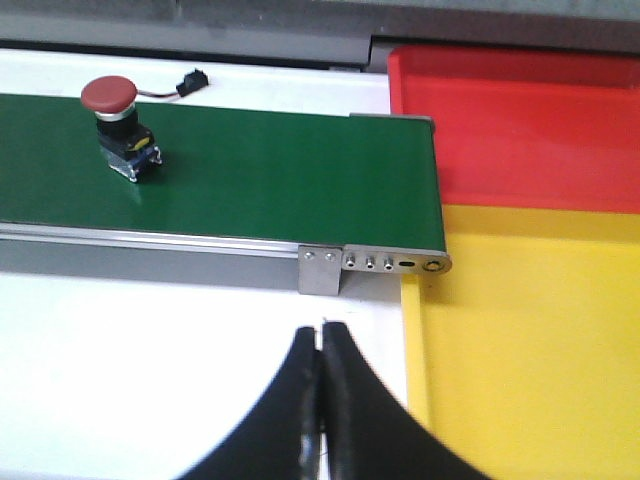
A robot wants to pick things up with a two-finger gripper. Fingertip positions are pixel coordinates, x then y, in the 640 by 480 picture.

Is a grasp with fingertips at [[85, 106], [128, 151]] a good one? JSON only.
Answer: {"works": true}

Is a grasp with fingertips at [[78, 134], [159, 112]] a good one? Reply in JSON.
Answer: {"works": true}

